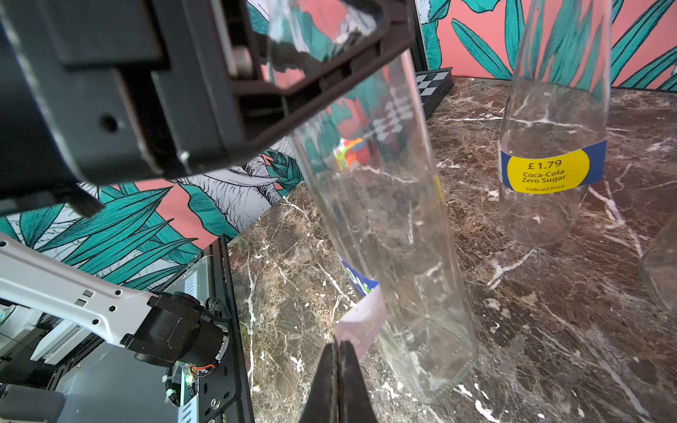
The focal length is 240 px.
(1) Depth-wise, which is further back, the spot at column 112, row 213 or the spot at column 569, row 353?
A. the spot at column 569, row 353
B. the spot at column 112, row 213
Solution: B.
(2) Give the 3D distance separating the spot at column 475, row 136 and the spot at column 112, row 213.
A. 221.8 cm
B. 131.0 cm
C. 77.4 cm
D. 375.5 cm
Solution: C.
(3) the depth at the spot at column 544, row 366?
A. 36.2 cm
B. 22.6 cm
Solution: B.
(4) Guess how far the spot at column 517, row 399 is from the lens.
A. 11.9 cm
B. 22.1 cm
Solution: B.
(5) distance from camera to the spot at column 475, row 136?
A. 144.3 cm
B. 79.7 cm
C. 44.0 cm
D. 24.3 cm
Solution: C.
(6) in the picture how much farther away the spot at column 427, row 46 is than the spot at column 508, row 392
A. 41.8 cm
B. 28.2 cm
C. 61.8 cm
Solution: A.
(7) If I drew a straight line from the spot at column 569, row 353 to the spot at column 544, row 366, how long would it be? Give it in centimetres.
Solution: 2.5 cm
